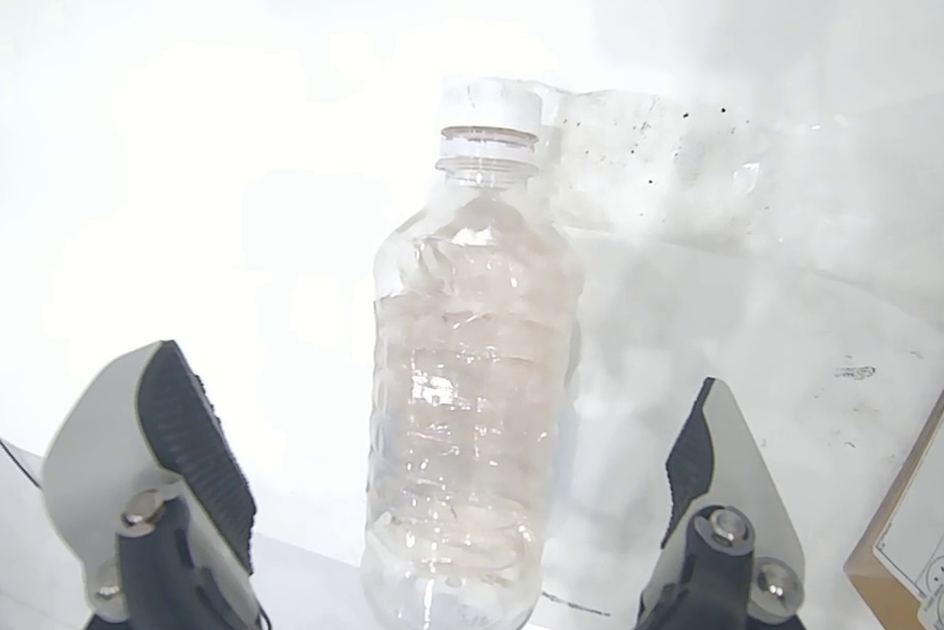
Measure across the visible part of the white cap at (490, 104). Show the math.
Actual size ≈ 2.8 cm
Opposite edges: (442, 100), (540, 109)
Size in pixels = √((540 − 442)² + (109 − 100)²) = 98 px
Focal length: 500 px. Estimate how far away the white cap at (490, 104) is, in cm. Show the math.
Depth = focal length × actual size / size in pixels = 500 × 2.8 / 98 = 14.3 cm
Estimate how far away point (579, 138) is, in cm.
17.3
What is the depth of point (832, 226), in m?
0.163
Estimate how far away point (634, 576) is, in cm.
21.4
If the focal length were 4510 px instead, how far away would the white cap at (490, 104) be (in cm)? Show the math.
Depth = focal length × actual size / size in pixels = 4510 × 2.8 / 98 = 128.9 cm
